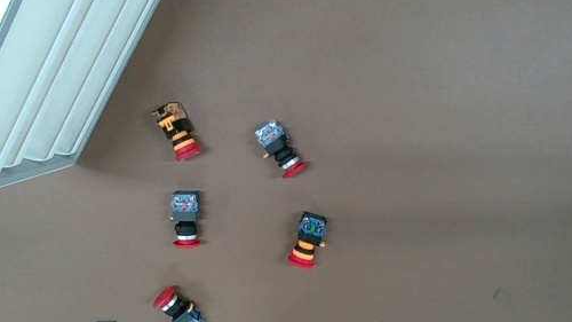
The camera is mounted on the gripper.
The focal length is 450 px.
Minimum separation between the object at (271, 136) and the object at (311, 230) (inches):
2 in
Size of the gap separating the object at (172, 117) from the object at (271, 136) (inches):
3 in
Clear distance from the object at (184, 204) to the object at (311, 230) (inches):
5 in
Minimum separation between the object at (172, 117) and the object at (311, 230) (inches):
7 in
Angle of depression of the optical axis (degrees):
82°
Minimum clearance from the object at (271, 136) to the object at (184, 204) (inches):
4 in
